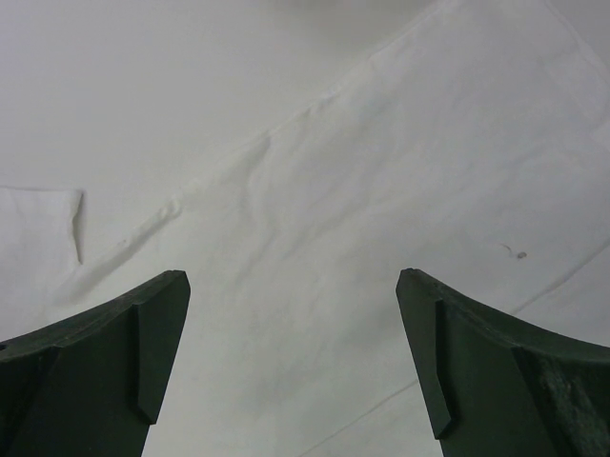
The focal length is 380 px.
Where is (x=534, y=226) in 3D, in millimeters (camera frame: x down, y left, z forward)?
(-3, -140, 229)

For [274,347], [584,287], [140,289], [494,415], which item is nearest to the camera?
[494,415]

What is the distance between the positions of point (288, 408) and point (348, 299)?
0.292ft

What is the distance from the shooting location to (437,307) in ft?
0.35

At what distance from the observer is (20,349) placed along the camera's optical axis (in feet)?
0.24

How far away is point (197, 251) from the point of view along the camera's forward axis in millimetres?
291

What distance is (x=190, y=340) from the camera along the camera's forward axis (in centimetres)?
28.7

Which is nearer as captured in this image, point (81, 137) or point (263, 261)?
point (263, 261)

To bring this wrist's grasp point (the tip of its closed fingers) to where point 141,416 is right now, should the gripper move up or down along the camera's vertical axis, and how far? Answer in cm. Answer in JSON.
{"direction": "down", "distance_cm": 3.4}

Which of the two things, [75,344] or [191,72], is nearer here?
[75,344]

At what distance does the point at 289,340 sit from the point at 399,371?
7.8 centimetres

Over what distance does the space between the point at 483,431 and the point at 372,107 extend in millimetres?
225

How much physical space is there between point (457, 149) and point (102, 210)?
28.8cm

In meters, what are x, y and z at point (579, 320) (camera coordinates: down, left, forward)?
(0.053, -0.161, 0.219)

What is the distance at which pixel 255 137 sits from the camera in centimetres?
28.6

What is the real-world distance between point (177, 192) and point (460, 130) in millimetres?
216

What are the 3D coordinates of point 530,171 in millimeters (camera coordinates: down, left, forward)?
(-37, -140, 232)

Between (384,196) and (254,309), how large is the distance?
0.12 m

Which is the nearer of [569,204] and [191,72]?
[569,204]

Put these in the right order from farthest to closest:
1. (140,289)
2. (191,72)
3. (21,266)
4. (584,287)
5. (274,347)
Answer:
(21,266) → (191,72) → (274,347) → (584,287) → (140,289)

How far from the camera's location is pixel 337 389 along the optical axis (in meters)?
0.25

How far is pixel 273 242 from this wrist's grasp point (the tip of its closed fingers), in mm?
128

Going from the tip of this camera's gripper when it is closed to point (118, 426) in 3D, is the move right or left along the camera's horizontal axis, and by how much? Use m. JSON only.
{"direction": "left", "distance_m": 0.042}

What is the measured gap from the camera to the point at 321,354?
0.26 meters

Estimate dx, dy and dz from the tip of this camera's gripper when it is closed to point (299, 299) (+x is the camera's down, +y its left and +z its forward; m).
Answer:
(0.029, 0.000, 0.117)

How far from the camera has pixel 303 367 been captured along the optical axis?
262 millimetres

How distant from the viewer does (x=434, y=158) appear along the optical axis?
9.80 inches
